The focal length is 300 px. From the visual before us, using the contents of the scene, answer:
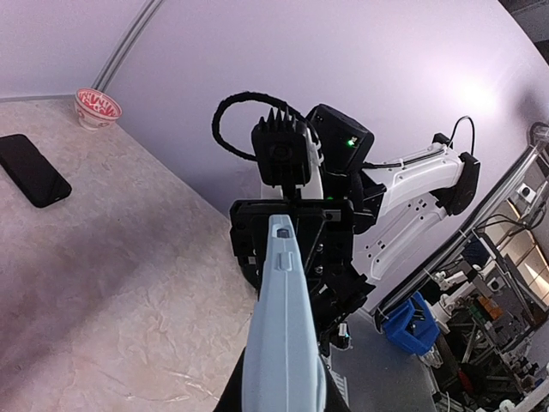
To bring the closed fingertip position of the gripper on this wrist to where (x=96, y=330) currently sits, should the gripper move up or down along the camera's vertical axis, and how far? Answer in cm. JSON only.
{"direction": "down", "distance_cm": 8.2}

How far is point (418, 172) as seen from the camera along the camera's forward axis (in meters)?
0.399

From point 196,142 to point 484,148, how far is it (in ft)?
2.457

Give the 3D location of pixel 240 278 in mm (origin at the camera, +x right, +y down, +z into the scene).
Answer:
(-64, 133, 548)

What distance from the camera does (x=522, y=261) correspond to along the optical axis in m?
3.559

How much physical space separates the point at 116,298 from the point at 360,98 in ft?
2.082

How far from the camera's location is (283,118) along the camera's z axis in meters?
0.187

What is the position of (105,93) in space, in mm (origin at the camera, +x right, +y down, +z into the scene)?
(-478, -320, 722)

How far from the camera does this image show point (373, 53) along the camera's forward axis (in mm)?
625

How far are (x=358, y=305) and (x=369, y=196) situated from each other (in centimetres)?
29.3

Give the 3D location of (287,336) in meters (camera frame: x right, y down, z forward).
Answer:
(0.003, 0.027, 0.060)

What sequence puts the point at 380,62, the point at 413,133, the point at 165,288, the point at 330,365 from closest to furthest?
the point at 165,288
the point at 330,365
the point at 380,62
the point at 413,133

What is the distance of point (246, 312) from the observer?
480 mm

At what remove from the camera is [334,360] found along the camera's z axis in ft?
1.714

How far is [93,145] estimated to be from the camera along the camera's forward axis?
0.519 metres

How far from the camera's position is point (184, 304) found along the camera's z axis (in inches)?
15.68

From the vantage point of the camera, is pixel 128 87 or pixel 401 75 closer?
pixel 401 75

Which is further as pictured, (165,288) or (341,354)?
(341,354)

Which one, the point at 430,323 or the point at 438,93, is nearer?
the point at 438,93

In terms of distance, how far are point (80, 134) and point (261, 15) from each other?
487 mm

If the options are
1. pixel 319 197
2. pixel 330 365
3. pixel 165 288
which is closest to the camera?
pixel 319 197

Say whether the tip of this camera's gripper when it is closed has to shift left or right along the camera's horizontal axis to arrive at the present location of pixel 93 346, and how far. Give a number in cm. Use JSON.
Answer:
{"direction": "left", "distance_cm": 18.9}

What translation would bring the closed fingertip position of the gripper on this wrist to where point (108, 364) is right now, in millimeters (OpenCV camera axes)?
(-171, 110, 153)

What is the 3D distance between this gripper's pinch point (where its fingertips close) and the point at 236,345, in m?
0.346

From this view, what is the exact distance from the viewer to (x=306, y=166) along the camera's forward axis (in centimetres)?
20.1

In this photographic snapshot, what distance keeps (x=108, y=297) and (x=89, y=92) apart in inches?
18.73

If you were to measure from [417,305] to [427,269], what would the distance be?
0.574ft
